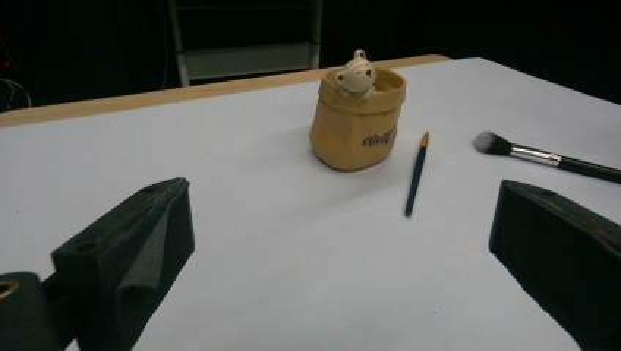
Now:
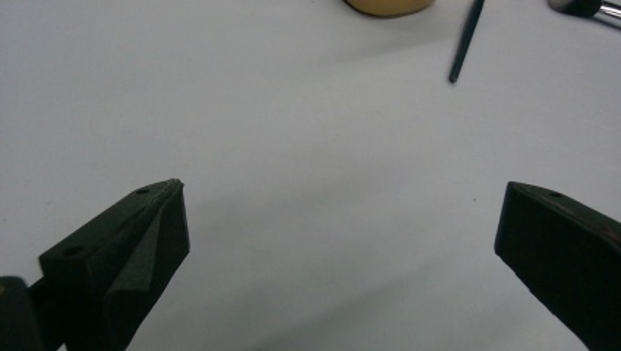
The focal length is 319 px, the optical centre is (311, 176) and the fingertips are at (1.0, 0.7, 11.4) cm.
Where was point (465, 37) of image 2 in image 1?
[414, 180]
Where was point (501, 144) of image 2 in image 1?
[452, 263]
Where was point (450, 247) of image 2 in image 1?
out of view
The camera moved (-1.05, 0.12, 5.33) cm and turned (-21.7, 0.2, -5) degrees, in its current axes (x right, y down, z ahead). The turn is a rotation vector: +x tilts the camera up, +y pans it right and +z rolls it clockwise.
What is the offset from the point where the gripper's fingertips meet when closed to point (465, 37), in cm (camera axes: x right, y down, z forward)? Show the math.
In image 1: (414, 180)
Lens distortion: small
Without the rotation = (414, 180) rotated by (21.7, -0.2, 5) degrees = (424, 64)
Parallax in x = 424 − 465 = -41 px
Pixels from centre = 424 − 311 = 113 px
Depth = (focal length × move right − pixels from centre × move ahead) / parallax = (319 × (-1.05) − 113 × 5.33) / (-41) = (-334.95 − 602.29) / (-41) = -937.24 / (-41) = 22.9 cm
Right of the camera ≈ 11.2 cm
Down from the camera ≈ -10.1 cm
From the fingertips = (right, down, depth) − fingertips = (11.2, -10.1, 22.9) − (1.0, 0.7, 11.4) = (10.2, -10.8, 11.5) cm
Would closing now pinch that exact spot? no
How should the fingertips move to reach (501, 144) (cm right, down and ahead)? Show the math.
In image 1: (452, 263)
Lens distortion: small
Without the rotation = (452, 263) rotated by (21.7, -0.2, 5) degrees = (443, 152)
Parallax in x = 443 − 501 = -58 px
Pixels from centre = 443 − 311 = 132 px
Depth = (focal length × move right − pixels from centre × move ahead) / parallax = (319 × (-1.05) − 132 × 5.33) / (-58) = (-334.95 − 703.56) / (-58) = -1038.51 / (-58) = 17.9 cm
Right of the camera = (x − centre x) × depth / focal length = (501 − 311) × 17.9 / 319 = 10.7 cm
Down from the camera = (y − centre y) × depth / focal length = (144 − 176) × 17.9 / 319 = -1.8 cm
From the fingertips = (right, down, depth) − fingertips = (10.7, -1.8, 17.9) − (1.0, 0.7, 11.4) = (9.7, -2.5, 6.5) cm
Would closing now pinch that exact spot? no
